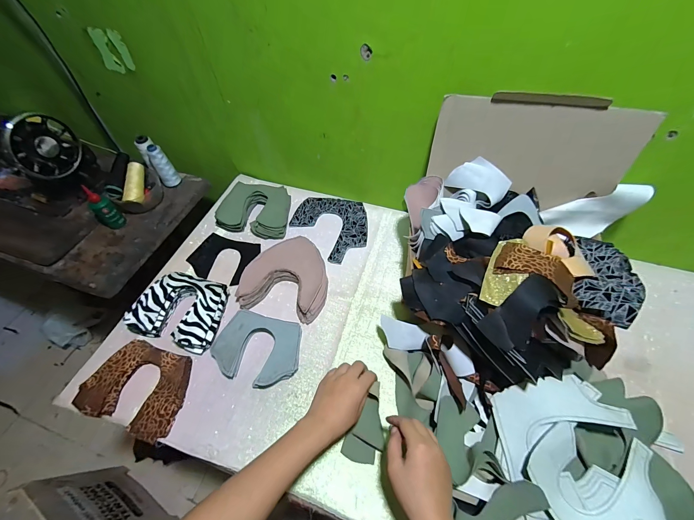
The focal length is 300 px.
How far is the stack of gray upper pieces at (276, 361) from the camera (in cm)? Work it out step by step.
Endpoints: (209, 350), (299, 350)
Real size ≈ 16.4 cm
Apparent size = 299 - 209 = 90 px
Depth = focal length * real size / apparent size = 300 * 16.4 / 90 = 54.7 cm
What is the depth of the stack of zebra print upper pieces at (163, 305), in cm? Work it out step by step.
Endpoints: (132, 305), (216, 334)
Real size ≈ 17.6 cm
Apparent size = sqrt((216 - 132)^2 + (334 - 305)^2) = 89 px
Depth = focal length * real size / apparent size = 300 * 17.6 / 89 = 59.3 cm
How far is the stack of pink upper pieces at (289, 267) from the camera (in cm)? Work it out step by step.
Endpoints: (238, 283), (328, 283)
Real size ≈ 18.9 cm
Apparent size = 328 - 238 = 90 px
Depth = focal length * real size / apparent size = 300 * 18.9 / 90 = 63.0 cm
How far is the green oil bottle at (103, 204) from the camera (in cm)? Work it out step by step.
Endpoints: (81, 185), (120, 228)
Real size ≈ 13.8 cm
Apparent size = sqrt((120 - 81)^2 + (228 - 185)^2) = 58 px
Depth = focal length * real size / apparent size = 300 * 13.8 / 58 = 71.4 cm
